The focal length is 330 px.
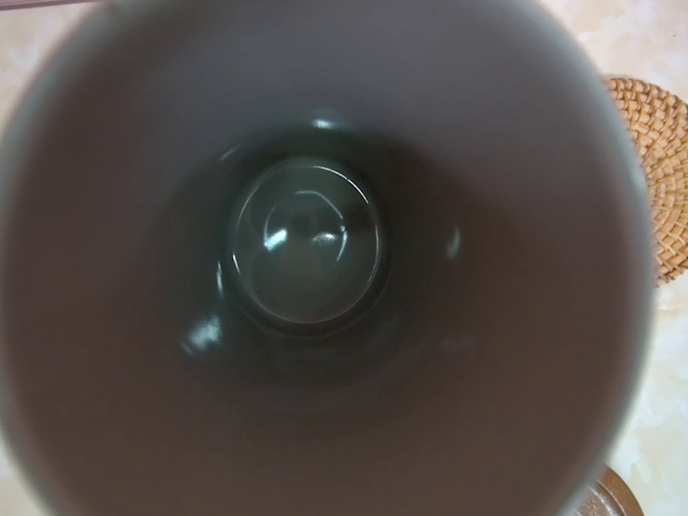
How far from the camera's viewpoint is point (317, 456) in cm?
7.9

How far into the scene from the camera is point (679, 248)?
0.189 meters

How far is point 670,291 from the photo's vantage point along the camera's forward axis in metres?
0.194

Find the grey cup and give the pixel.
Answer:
(112, 265)

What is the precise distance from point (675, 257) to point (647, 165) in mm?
48

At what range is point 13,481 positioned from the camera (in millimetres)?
173

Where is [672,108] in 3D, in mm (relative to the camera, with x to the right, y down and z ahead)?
(177, -76, 190)

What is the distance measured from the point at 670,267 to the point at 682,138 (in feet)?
0.214

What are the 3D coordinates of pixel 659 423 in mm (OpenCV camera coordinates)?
(169, 83, 192)

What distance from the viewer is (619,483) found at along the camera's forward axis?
0.180 meters

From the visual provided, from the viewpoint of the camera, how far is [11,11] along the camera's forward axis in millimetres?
177

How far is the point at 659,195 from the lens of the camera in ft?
0.619

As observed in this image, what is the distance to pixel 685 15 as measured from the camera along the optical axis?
19.7 centimetres
